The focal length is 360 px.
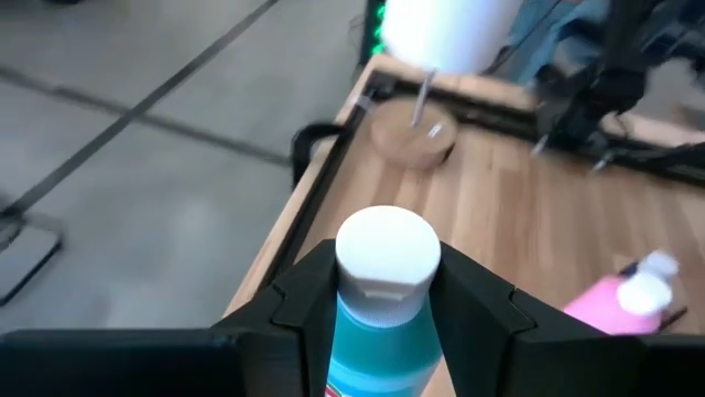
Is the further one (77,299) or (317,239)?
(77,299)

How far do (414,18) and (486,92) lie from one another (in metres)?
0.367

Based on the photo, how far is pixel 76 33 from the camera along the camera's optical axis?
7.584 feet

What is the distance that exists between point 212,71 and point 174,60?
0.273m

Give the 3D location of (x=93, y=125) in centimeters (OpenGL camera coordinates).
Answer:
(-131.6, 38.4, -177.6)

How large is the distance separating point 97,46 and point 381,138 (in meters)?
2.534

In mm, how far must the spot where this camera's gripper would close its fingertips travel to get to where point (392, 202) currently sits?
409

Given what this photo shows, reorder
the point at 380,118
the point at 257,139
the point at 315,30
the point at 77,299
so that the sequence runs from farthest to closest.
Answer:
the point at 315,30
the point at 257,139
the point at 77,299
the point at 380,118

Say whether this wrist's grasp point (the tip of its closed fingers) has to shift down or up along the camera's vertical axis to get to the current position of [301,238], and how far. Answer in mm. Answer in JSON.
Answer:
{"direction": "down", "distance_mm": 28}

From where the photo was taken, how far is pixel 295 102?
2059 mm

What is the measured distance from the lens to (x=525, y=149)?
62.3cm

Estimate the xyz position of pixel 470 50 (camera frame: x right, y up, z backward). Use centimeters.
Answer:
(13.7, 17.9, -42.0)

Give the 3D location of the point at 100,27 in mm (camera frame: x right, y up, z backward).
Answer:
(-1721, 1182, -2392)

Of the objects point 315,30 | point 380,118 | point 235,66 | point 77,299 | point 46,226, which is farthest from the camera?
point 315,30

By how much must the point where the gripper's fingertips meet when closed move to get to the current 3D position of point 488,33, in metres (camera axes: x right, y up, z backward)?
(0.146, 0.214, -0.303)

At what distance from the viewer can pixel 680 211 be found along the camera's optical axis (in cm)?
56.3

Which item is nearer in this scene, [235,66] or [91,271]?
[91,271]

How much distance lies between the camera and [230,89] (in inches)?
81.74

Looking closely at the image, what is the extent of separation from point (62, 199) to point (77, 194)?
5.7cm

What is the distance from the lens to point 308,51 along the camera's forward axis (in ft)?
8.046

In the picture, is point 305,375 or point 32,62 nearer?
point 305,375

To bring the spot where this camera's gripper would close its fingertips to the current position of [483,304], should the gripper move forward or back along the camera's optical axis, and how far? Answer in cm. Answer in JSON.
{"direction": "back", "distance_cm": 3.9}

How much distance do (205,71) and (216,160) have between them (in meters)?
0.815

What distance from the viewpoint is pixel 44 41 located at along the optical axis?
2218 millimetres

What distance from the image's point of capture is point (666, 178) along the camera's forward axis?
60.8 centimetres

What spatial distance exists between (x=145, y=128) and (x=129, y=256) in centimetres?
77.0

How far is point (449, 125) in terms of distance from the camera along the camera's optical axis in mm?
592
